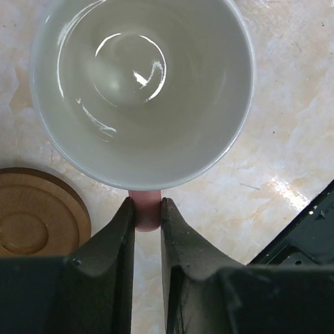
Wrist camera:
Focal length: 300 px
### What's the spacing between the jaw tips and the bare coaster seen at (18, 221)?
13.7 centimeters

